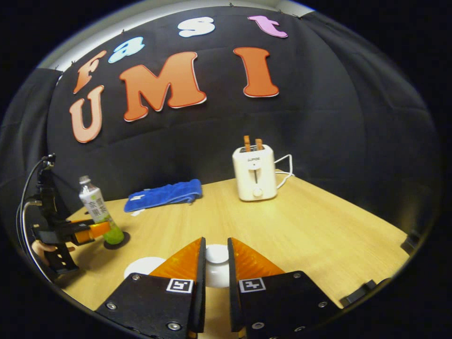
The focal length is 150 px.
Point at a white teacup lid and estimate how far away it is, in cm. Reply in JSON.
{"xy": [217, 256], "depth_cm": 11.5}
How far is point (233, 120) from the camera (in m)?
0.613
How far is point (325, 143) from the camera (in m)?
0.548
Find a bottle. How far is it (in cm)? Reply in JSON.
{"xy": [93, 210], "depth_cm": 25.6}
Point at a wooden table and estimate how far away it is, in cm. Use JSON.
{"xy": [312, 225], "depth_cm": 25.7}
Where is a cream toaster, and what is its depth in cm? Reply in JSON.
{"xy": [255, 173], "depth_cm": 42.4}
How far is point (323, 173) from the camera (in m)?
0.593
